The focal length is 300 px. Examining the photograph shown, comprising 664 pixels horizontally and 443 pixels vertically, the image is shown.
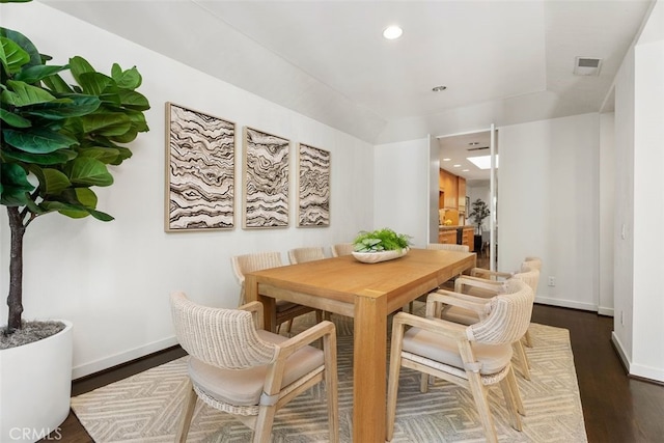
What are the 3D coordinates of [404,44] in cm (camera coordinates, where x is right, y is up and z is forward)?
(63, 155, 265)

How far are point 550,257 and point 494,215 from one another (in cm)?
89

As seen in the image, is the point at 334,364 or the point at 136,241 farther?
the point at 136,241

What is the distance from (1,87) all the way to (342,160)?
3735 mm

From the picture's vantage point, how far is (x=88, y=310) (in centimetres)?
212

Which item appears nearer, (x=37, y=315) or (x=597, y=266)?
(x=37, y=315)

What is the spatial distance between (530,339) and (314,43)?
3.26 metres

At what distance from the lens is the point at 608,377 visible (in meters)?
2.19

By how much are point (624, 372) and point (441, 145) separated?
14.0ft

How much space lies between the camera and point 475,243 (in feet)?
30.6

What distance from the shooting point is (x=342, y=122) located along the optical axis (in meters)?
4.38

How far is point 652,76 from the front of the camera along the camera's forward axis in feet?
7.08

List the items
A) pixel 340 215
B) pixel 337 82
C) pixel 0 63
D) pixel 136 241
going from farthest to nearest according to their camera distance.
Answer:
1. pixel 340 215
2. pixel 337 82
3. pixel 136 241
4. pixel 0 63

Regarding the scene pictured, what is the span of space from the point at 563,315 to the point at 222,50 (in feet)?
15.2

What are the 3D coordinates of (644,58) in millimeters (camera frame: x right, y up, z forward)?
(2249, 1171, 2180)

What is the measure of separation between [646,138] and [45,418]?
408cm

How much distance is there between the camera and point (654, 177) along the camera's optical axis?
84.7 inches

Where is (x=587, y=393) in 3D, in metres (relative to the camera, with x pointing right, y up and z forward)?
(1.67, -1.12, 1.98)

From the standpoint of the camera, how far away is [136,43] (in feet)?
7.67

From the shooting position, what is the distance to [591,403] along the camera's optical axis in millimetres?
1874

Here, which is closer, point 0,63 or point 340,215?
point 0,63

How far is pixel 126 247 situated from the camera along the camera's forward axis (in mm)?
2307

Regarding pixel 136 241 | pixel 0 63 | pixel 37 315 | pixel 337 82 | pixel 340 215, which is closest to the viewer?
pixel 0 63
